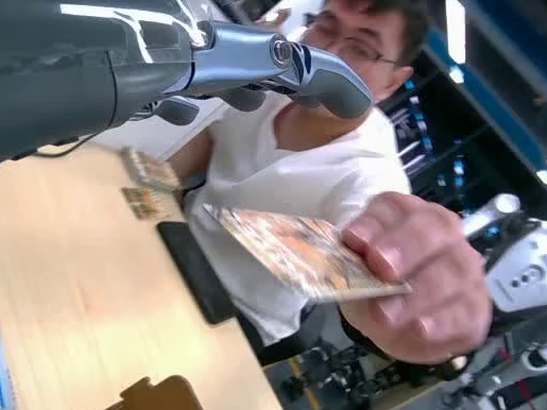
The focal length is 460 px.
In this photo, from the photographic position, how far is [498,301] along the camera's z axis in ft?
5.902

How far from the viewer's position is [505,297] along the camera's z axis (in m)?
1.793

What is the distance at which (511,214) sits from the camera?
1.892 meters

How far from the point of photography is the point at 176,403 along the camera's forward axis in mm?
277
